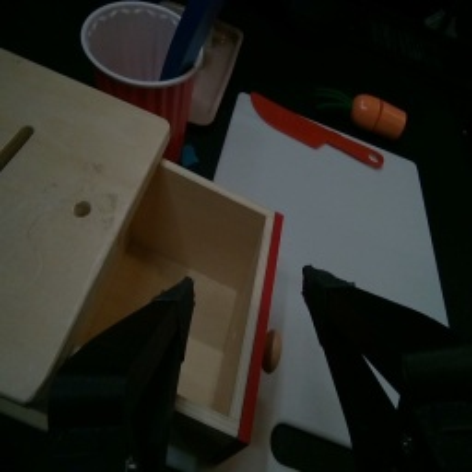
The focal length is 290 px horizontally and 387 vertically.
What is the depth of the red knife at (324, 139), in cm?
37.2
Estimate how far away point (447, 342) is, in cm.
7.5
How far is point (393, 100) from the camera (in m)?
0.479
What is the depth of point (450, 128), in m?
0.474
